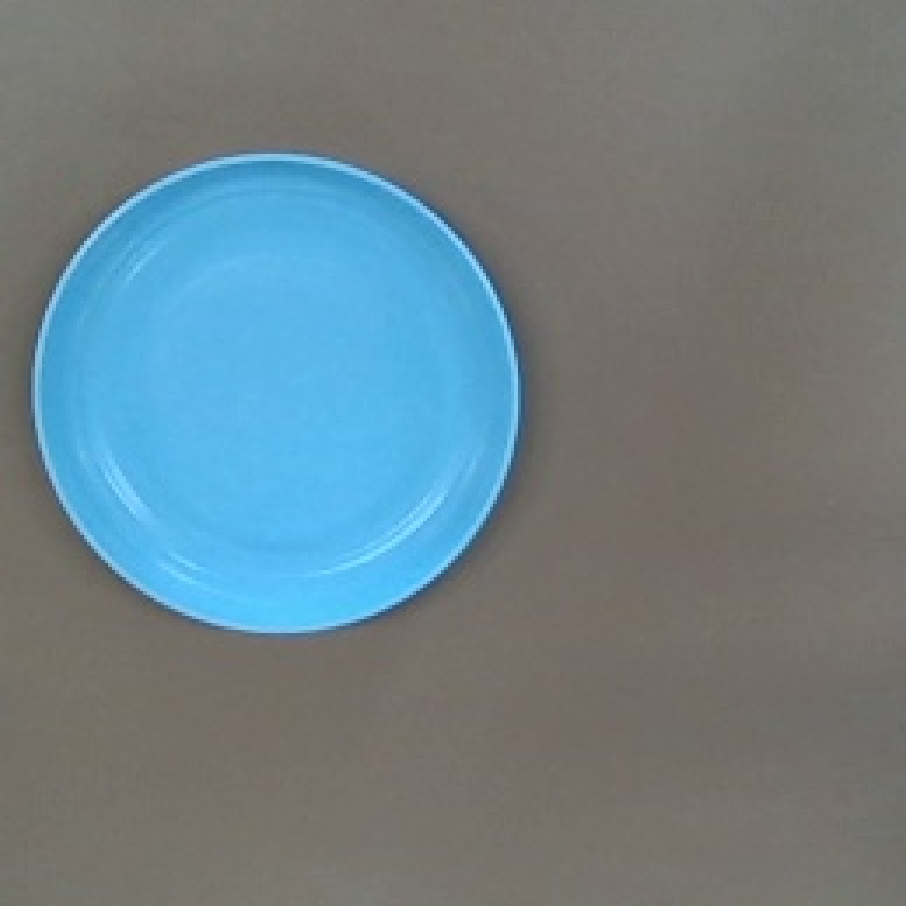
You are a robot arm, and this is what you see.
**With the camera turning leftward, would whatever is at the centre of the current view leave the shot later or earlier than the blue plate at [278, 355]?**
earlier

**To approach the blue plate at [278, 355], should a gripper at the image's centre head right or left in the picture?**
left

